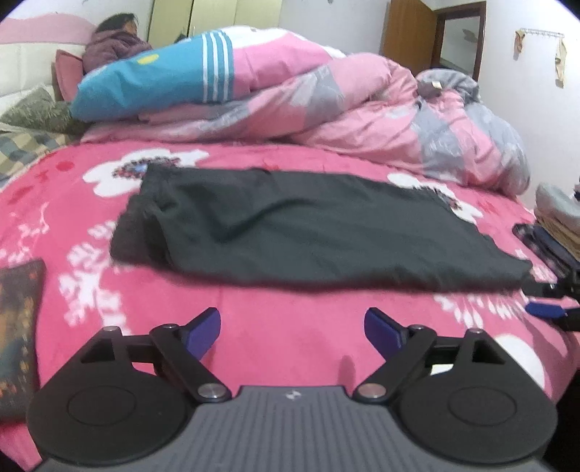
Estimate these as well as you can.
[request] Where in the image do you see the dark grey trousers, and how far from the camera (in millimeters)?
[reply] (308, 232), 263 mm
[request] In the actual world, the surface at (157, 273) is how far from the surface at (103, 65)? Use a full sentence.
[reply] The distance of the surface at (157, 273) from the surface at (103, 65) is about 1085 mm.
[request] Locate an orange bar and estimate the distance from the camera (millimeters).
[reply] I don't see any orange bar in this image.
[request] How far back from the lens is the bed at (308, 348)? Use a full sentence.
[reply] Looking through the camera, the bed at (308, 348) is about 172 mm away.
